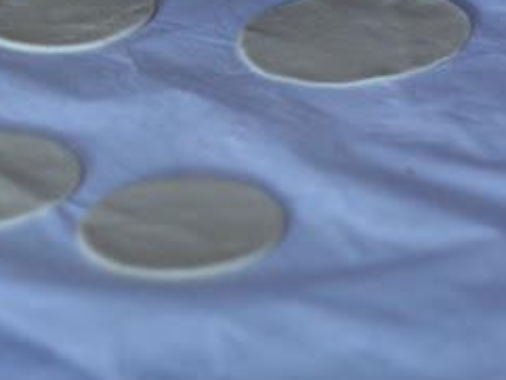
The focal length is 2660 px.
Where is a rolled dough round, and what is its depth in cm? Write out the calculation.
Pixel: (355, 36)
Opposite edges: (240, 47), (471, 24)
Size in the image = √((471 − 240)² + (47 − 24)²) = 232 px
Actual size ≈ 9.8 cm
Depth = focal length × actual size / size in the image = 2660 × 9.8 / 232 = 112.4 cm
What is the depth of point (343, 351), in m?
0.957
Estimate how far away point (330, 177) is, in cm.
103.9
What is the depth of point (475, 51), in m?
1.116
